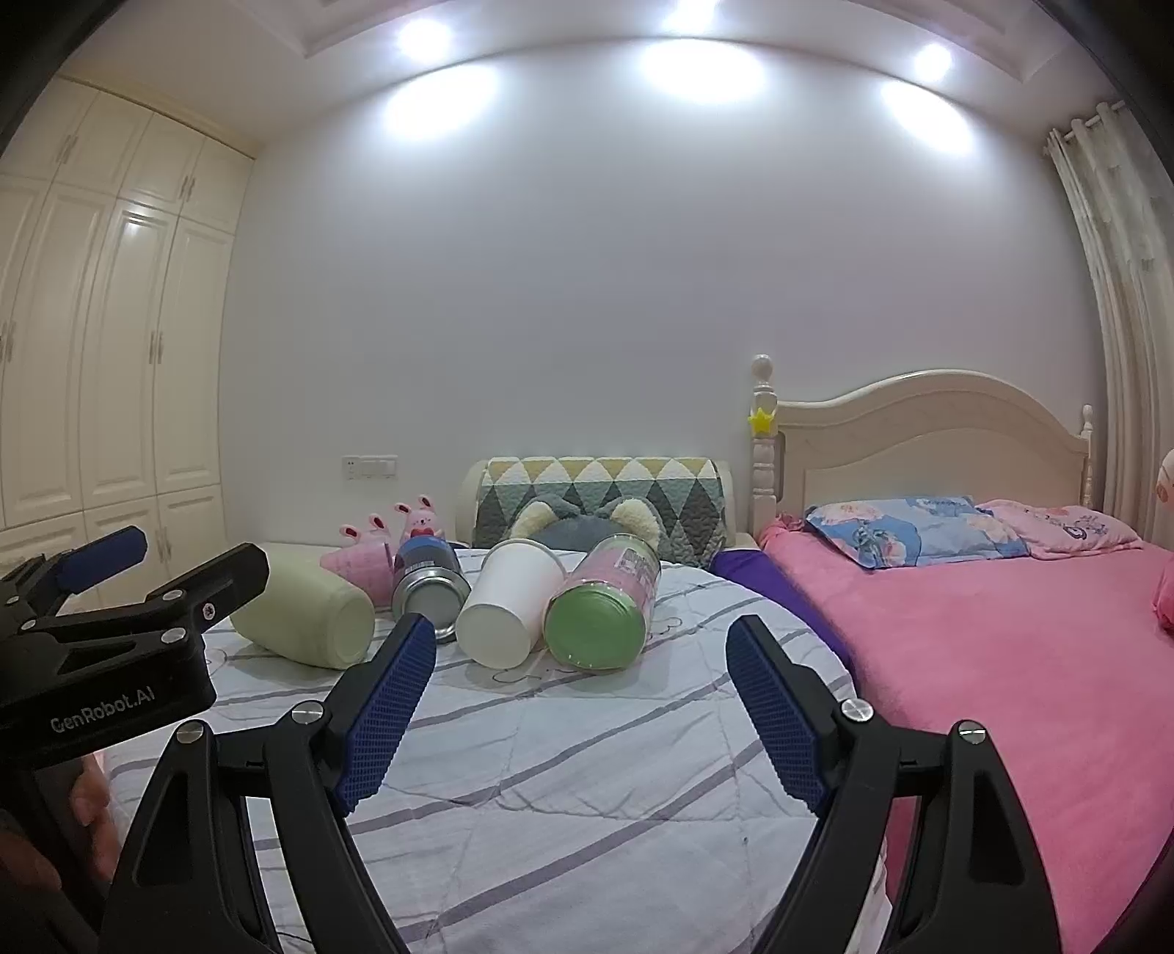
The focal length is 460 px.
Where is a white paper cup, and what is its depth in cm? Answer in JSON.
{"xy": [499, 624], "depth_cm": 28.3}
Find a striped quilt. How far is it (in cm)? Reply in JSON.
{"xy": [552, 806], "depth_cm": 16.1}
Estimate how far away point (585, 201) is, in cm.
123.7
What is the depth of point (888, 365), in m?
1.167
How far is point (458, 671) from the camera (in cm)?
28.6
